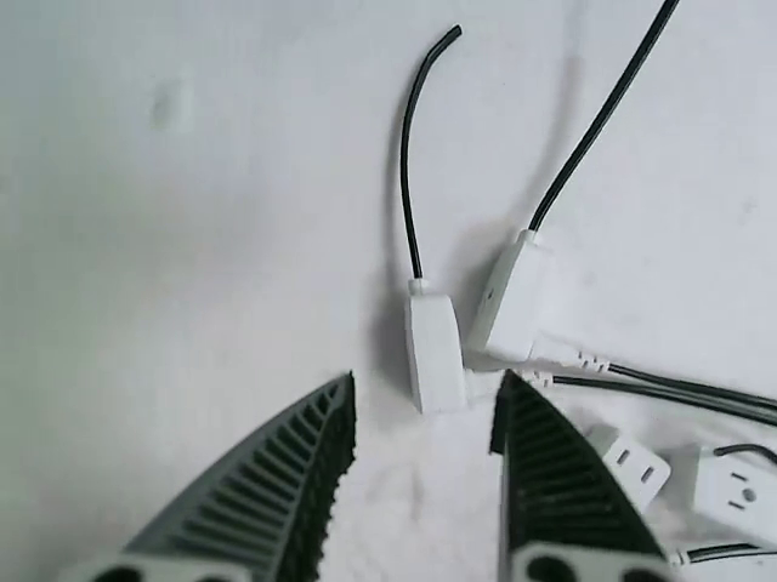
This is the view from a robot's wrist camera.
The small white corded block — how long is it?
5 centimetres.
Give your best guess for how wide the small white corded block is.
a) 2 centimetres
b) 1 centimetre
a) 2 centimetres
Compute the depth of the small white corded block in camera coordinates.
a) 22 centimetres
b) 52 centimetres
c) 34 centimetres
a) 22 centimetres
